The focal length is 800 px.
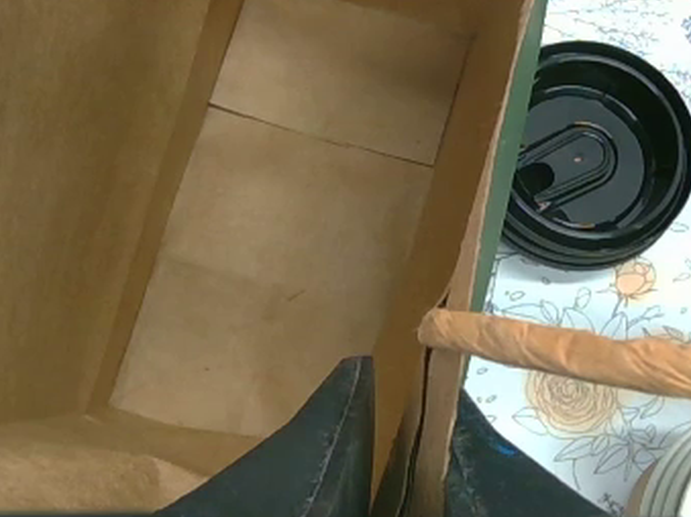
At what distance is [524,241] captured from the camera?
322 millimetres

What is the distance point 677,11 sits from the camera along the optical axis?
37.2cm

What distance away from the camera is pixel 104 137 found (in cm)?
24.6

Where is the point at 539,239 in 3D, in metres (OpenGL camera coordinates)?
(0.078, 0.008, -0.319)

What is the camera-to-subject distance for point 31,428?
0.23m

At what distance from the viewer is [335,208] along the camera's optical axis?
31.8 cm

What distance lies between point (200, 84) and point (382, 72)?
71 mm

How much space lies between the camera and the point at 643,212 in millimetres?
320

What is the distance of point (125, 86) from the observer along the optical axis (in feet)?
0.82

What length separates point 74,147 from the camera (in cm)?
22.9

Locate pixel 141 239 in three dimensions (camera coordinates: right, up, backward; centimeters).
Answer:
(-7.3, 0.7, -29.4)

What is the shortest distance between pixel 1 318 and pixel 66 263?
3.3 cm

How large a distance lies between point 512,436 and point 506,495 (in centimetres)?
26.1

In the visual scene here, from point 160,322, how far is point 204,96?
0.09m

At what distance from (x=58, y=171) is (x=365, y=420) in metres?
0.14

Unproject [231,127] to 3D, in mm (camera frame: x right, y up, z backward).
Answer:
(-45, 52, -322)

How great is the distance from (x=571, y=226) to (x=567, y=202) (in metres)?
0.01

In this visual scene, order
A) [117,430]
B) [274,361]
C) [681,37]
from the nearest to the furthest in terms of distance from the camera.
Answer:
[117,430]
[274,361]
[681,37]

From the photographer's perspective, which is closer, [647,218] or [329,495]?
[329,495]

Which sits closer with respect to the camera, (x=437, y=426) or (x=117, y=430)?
(x=437, y=426)

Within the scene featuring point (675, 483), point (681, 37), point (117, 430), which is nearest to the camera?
point (675, 483)

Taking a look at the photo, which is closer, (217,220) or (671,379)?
(671,379)

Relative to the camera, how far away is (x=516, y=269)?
1.151ft
